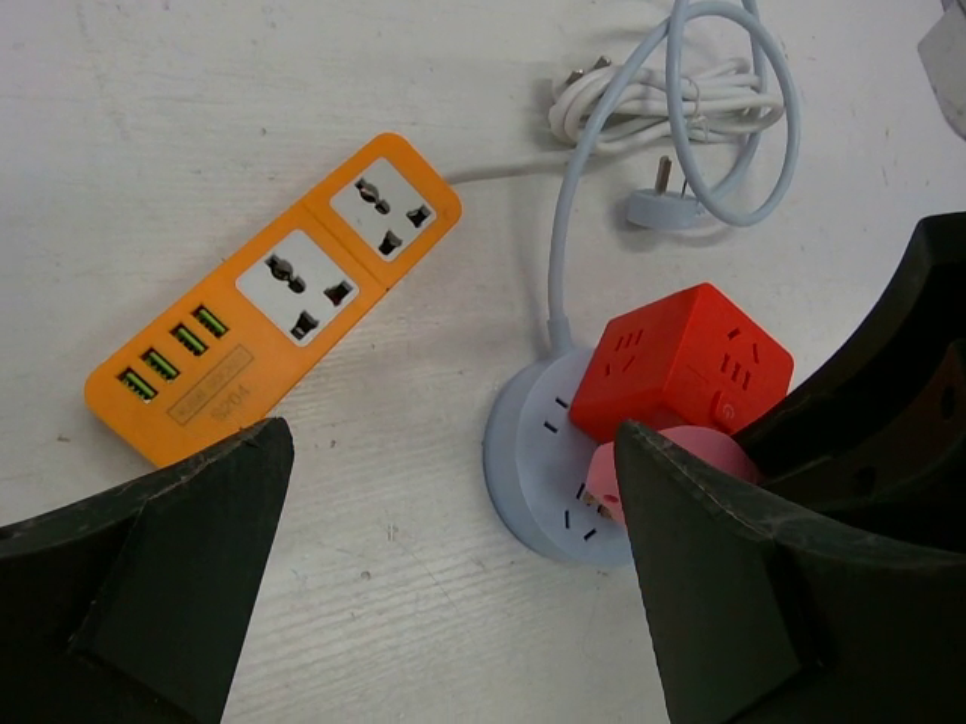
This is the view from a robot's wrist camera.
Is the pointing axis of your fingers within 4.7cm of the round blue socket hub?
Nope.
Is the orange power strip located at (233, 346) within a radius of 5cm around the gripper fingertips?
Nope.
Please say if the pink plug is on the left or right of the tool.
Easy: right.
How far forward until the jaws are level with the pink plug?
Approximately 2.3cm.
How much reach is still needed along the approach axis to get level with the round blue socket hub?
5.1cm along the approach axis.
